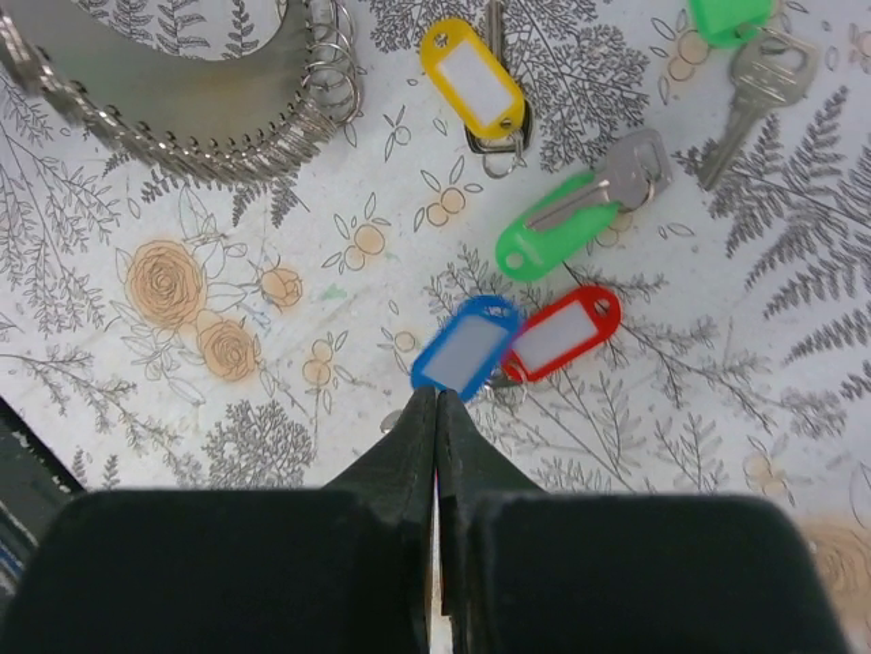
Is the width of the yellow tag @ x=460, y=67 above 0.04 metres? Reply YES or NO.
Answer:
NO
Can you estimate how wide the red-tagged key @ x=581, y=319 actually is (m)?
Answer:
0.022 metres
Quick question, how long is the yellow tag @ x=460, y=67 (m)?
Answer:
0.048 metres
